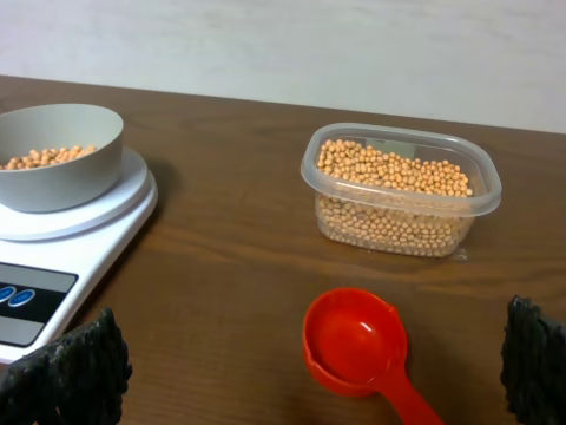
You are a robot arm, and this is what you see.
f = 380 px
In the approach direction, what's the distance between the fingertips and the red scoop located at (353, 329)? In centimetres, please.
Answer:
13.2 cm or so.
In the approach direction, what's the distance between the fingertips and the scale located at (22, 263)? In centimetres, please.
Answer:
16.1 cm or so.
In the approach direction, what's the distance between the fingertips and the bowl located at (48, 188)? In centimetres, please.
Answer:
18.6 cm or so.
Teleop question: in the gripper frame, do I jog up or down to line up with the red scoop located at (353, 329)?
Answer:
Go down.
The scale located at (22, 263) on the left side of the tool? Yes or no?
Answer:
Yes
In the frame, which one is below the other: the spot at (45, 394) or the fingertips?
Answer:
In the frame, the spot at (45, 394) is below the fingertips.
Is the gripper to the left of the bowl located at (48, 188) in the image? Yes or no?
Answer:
No
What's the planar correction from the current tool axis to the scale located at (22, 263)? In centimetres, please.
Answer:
Shift 20.7 cm to the left and 7.9 cm down.
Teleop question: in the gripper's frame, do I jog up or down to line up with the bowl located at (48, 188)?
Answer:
In the gripper's frame, pointing straight at the bowl located at (48, 188) requires the gripper to move down.
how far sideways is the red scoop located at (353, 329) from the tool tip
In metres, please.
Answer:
My estimate is 0.031 m to the right.
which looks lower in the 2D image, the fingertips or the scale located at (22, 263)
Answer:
In the 2D image, the fingertips appear lower than the scale located at (22, 263).
